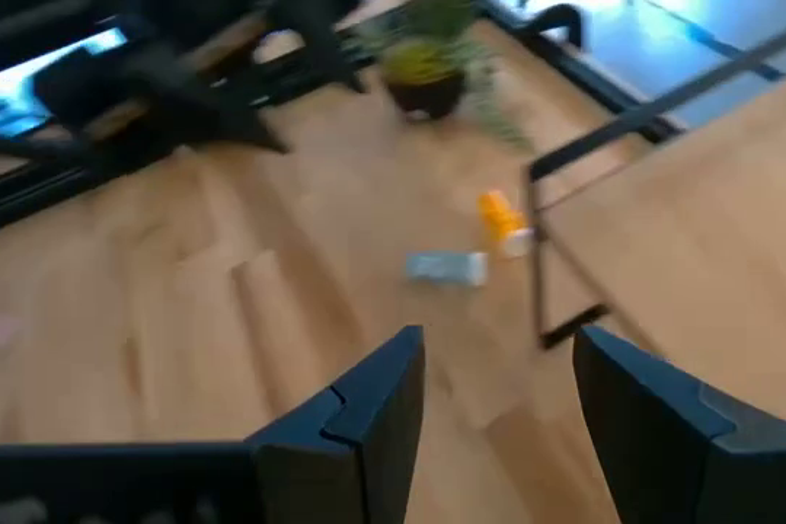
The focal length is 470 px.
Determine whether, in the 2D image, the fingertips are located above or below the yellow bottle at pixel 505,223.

Below.

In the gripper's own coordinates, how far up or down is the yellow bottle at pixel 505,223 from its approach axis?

Down: 0.055 m.

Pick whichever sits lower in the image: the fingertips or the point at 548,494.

The point at 548,494.

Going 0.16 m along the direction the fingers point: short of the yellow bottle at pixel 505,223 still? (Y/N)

Y.

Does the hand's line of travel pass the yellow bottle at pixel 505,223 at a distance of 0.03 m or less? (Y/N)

N.

